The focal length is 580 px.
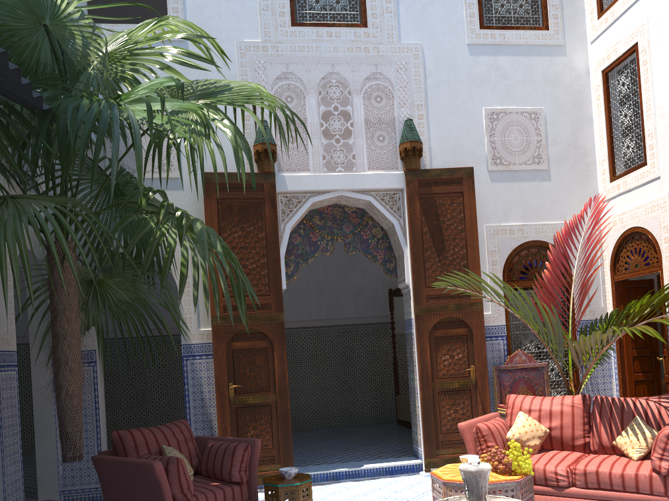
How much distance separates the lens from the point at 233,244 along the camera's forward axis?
4631 mm

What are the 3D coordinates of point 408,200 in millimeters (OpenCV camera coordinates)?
(614, -403, 4930)

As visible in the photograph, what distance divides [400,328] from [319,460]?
275 cm

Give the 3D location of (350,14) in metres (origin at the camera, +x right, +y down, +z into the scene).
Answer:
(0.20, -2.91, 7.82)

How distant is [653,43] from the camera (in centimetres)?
466

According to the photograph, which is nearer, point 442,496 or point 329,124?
point 442,496

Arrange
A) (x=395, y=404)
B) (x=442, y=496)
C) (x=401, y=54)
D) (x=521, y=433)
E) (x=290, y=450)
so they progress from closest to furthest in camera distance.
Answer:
(x=442, y=496) → (x=521, y=433) → (x=290, y=450) → (x=401, y=54) → (x=395, y=404)

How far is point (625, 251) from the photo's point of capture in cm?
491

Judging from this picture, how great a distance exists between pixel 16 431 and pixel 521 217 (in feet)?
13.8

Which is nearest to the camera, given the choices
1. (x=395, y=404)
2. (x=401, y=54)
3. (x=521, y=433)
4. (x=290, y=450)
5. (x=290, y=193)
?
(x=521, y=433)

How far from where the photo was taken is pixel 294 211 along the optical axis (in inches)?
191

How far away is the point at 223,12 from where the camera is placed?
508 cm

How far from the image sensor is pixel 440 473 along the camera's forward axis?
124 inches

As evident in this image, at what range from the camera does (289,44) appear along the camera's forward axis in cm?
510

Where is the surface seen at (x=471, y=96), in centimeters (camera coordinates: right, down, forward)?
(118, -131, 527)

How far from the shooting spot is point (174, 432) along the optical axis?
137 inches

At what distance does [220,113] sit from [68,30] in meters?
0.84

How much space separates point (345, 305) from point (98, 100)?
203 inches

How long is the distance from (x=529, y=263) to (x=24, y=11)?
4.02m

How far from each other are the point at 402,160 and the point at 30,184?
2833mm

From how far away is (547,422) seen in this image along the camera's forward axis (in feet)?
11.9

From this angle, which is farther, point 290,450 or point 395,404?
point 395,404

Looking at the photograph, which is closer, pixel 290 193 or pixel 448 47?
pixel 290 193
